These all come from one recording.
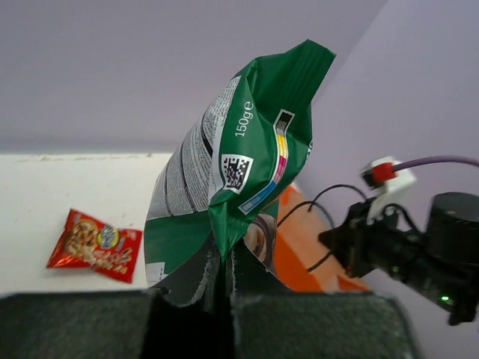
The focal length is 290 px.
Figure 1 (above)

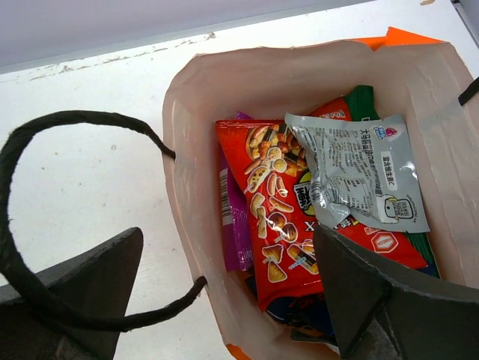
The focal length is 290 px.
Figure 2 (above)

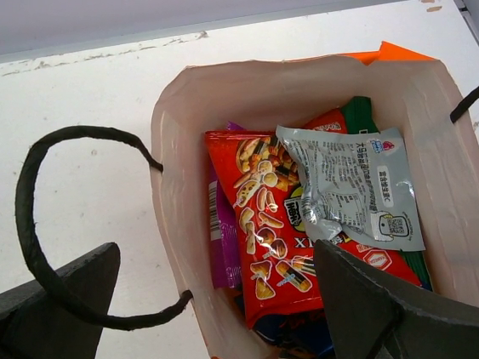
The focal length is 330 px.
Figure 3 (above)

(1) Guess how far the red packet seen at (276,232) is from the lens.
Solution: The red packet seen at (276,232) sits 21.3 cm from the camera.
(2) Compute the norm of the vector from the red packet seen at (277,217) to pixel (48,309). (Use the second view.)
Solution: The Euclidean distance from the red packet seen at (277,217) to pixel (48,309) measures 13.7 cm.
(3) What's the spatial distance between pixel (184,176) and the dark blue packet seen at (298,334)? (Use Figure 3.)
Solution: A straight line from pixel (184,176) to the dark blue packet seen at (298,334) would be 13.1 cm long.
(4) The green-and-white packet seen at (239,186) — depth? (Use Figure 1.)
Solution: From where the picture was taken, the green-and-white packet seen at (239,186) is about 11.1 cm away.
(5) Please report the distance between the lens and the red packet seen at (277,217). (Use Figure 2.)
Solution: The z-distance from the camera to the red packet seen at (277,217) is 19.1 cm.
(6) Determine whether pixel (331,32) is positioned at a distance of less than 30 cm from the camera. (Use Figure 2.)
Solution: No
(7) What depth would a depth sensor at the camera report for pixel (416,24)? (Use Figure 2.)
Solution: In camera coordinates, pixel (416,24) has a depth of 51.2 cm.
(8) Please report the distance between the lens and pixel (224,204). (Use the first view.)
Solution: Pixel (224,204) sits 11.1 cm from the camera.
